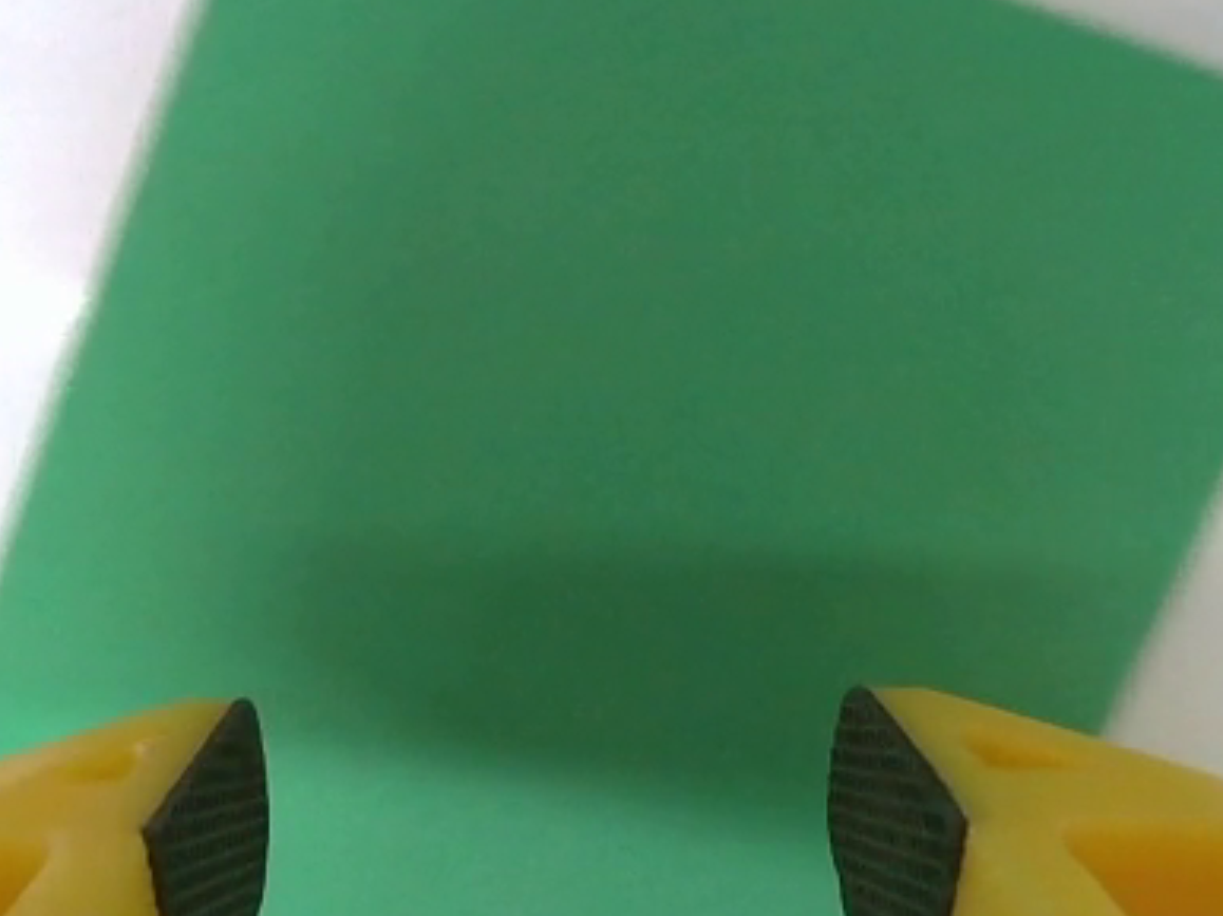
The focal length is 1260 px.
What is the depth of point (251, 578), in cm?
11.4
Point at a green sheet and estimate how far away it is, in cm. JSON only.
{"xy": [660, 318], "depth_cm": 10.7}
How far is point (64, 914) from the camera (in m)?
0.062
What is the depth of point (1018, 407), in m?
0.103
